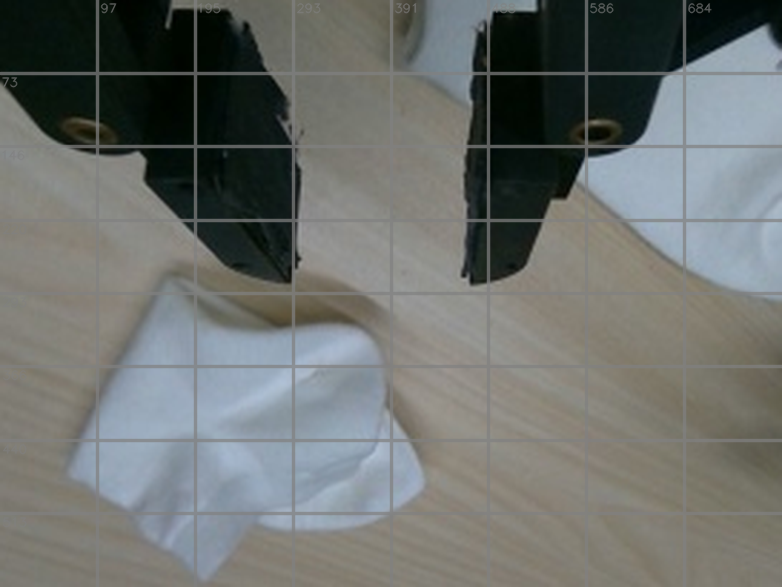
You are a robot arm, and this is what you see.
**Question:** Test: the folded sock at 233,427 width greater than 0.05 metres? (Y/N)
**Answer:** Y

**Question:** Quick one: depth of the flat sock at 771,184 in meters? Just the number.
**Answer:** 0.181

